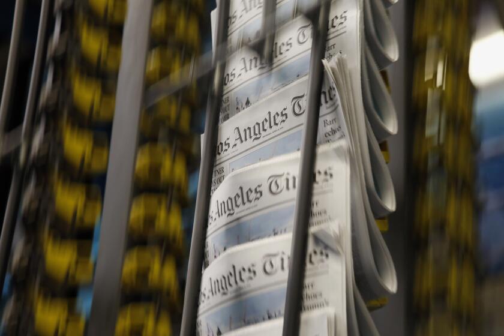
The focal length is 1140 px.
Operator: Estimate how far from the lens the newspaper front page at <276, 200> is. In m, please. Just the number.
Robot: 2.007
